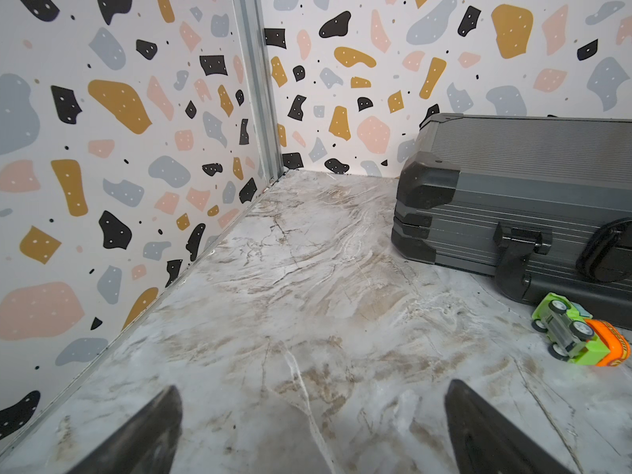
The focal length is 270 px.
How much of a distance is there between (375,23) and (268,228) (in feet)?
1.045

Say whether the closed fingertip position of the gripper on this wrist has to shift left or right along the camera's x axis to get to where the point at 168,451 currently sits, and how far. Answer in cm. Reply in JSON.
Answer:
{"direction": "left", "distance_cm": 4.5}

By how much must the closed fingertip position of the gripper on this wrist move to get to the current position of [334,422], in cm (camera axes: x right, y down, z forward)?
(1.5, 6.5, 8.8)

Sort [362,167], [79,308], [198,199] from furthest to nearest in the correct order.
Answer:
1. [362,167]
2. [198,199]
3. [79,308]

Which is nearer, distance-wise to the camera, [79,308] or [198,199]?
[79,308]

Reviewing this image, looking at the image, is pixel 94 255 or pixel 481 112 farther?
pixel 481 112

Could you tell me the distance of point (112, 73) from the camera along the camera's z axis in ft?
0.913

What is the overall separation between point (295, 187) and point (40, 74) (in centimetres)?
31.2

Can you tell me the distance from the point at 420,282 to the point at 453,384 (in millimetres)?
194

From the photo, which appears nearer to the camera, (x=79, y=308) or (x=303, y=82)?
(x=79, y=308)

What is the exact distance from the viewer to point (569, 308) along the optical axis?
207 millimetres

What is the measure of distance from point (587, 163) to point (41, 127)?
472 mm

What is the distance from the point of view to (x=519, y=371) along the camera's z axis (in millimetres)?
198

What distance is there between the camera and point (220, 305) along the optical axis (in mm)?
269

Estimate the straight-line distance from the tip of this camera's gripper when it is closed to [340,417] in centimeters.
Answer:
11.2

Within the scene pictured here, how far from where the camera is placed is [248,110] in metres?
0.485

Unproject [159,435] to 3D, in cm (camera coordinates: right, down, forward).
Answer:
(-4.7, 5.6, 7.7)

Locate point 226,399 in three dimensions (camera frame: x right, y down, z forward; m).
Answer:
(-0.068, 0.116, 0.196)

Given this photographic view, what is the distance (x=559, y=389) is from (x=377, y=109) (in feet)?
1.346

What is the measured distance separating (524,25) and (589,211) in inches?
11.20

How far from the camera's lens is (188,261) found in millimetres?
396

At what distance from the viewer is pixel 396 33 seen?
1.310ft

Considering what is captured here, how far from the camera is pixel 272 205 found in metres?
0.421

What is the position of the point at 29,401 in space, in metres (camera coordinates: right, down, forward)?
(-0.265, 0.142, 0.234)

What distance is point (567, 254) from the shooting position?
0.716 ft

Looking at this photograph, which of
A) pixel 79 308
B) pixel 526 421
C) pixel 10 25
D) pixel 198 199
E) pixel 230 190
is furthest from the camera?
pixel 230 190

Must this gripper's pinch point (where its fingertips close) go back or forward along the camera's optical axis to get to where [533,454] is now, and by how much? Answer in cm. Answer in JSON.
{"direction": "back", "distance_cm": 3.1}
